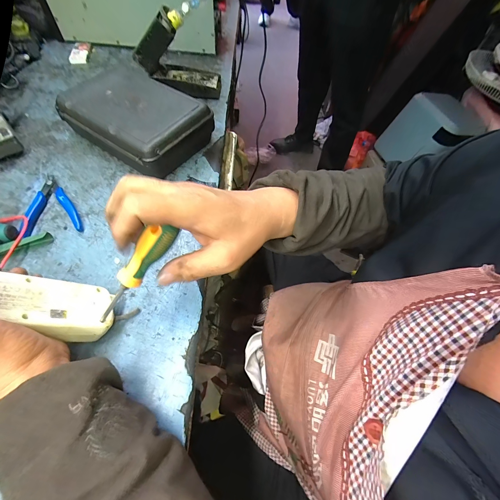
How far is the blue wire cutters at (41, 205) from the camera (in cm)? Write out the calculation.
Endpoints: (52, 176), (23, 237)
True size ≈ 10.1 cm
Size in the image = √((52 − 23)² + (237 − 176)²) = 68 px
Focal length ≈ 260 px
Distance = focal length × true size ÷ size in the image = 260 × 10.1 ÷ 68 = 38.6 cm
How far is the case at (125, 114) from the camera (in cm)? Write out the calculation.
Endpoints: (78, 83), (194, 155)
True size ≈ 24.4 cm
Size in the image = √((194 − 78)² + (155 − 83)²) = 137 px
Distance = focal length × true size ÷ size in the image = 260 × 24.4 ÷ 137 = 46.3 cm
